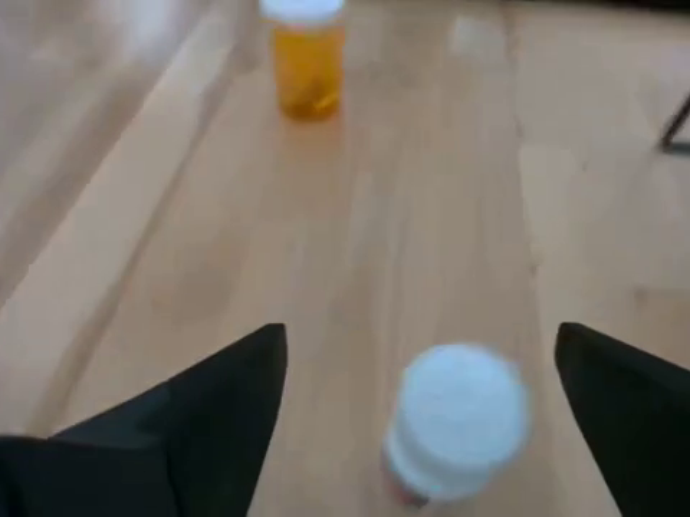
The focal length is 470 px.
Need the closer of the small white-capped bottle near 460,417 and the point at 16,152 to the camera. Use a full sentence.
Of the small white-capped bottle near 460,417 and the point at 16,152, nearest the camera position is the small white-capped bottle near 460,417.
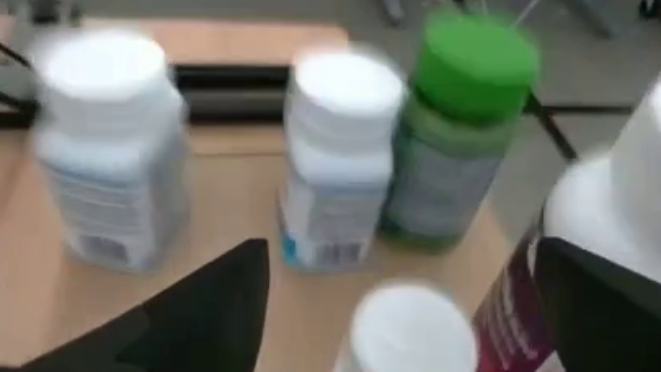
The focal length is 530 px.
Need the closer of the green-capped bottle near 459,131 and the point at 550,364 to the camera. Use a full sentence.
Of the green-capped bottle near 459,131 and the point at 550,364, nearest the camera position is the point at 550,364.
